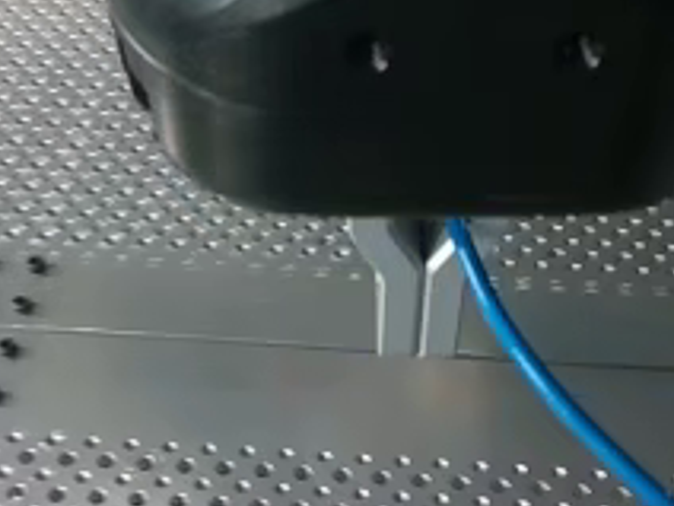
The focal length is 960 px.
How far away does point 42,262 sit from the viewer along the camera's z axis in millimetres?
574

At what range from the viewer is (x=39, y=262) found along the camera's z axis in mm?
574

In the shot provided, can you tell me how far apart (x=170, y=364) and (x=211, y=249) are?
86mm

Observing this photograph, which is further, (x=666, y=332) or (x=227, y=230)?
(x=227, y=230)

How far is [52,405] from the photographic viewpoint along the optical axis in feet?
1.670

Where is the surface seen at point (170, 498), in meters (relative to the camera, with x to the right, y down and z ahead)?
(-0.083, 0.122, 0.475)

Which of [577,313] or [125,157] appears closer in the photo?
[577,313]

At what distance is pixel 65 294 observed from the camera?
0.560m

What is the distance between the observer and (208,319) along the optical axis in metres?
0.550

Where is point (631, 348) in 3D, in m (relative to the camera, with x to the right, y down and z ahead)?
(0.166, 0.054, 0.543)

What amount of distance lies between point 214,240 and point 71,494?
0.595 ft

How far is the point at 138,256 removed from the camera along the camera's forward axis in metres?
0.581

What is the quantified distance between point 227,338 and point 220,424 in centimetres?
5.6

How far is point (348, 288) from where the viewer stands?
22.37 inches

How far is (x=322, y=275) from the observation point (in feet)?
1.885

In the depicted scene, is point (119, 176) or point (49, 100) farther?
point (49, 100)

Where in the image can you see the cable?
[646,475]

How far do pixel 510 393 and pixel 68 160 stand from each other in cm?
32.2
